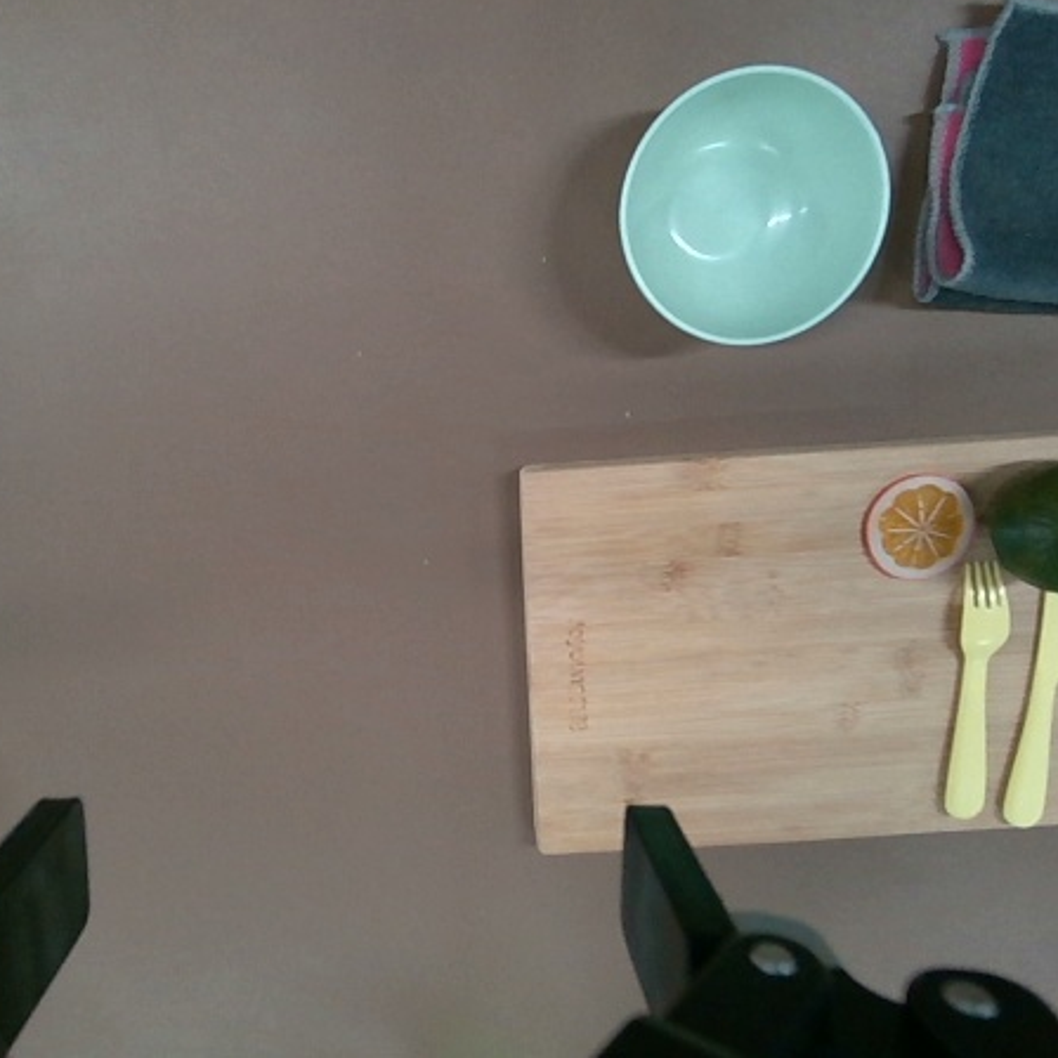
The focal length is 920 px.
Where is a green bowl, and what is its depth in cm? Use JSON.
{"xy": [756, 190], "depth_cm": 44.4}
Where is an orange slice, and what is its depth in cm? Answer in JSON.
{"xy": [919, 520], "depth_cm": 48.2}
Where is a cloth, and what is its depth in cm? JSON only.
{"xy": [1049, 161], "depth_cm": 43.3}
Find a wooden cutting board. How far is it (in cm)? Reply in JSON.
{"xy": [730, 669], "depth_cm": 51.2}
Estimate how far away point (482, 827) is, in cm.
55.7
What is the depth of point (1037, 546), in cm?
44.0
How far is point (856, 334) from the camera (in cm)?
47.4
